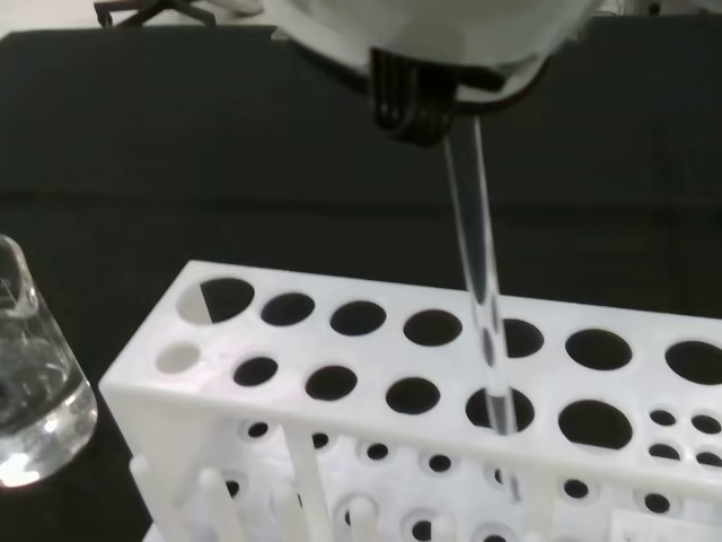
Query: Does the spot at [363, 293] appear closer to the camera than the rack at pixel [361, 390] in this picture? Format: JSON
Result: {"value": false}
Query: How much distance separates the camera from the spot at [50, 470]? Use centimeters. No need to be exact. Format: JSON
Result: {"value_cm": 32}
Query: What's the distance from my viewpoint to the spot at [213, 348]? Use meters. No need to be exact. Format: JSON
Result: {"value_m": 0.25}
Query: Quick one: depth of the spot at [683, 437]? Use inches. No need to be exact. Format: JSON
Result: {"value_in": 8}
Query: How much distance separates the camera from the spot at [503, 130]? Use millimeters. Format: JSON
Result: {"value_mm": 529}
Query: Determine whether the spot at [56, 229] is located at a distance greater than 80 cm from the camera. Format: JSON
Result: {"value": false}
